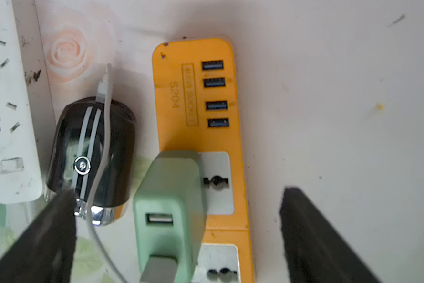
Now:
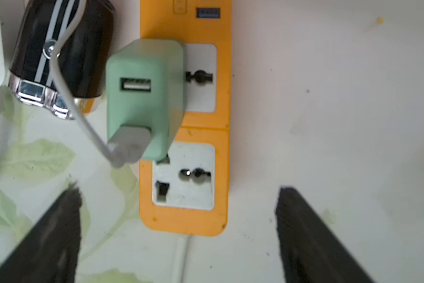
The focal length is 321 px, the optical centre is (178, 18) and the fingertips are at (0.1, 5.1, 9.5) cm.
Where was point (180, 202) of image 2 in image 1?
out of view
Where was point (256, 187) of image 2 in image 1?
[279, 272]
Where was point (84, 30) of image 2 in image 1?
[110, 143]
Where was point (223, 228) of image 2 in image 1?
out of view
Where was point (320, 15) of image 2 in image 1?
[323, 107]
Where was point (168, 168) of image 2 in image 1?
[196, 270]
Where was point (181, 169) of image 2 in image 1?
[209, 269]
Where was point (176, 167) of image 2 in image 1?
[204, 268]
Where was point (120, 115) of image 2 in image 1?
[149, 246]
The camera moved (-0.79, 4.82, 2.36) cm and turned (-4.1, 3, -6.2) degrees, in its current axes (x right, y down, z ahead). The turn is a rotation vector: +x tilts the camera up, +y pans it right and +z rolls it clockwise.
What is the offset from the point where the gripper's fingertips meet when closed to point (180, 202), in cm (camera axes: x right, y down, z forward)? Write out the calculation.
Same point in image 1: out of view, so can't triangulate
Estimated depth ~ 17.6 cm
Right of the camera ~ 0.1 cm
Down from the camera ~ 9.4 cm
Offset = (right, down, depth) - fingertips = (0.1, 9.4, 17.6) - (0.1, 5.1, 9.5) = (0.0, 4.3, 8.1) cm
If I closed now, would that point be between the fingertips? no
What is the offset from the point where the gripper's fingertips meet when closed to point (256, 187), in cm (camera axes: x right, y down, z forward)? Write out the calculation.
Same point in image 1: (279, 272)
Lens distortion: small, but non-square pixels can throw off triangulation
Estimated depth ~ 20.1 cm
Right of the camera ~ 4.9 cm
Down from the camera ~ 9.8 cm
Offset = (right, down, depth) - fingertips = (4.9, 9.8, 20.1) - (0.1, 5.1, 9.5) = (4.8, 4.7, 10.6) cm
If I closed now, would that point be between the fingertips? no
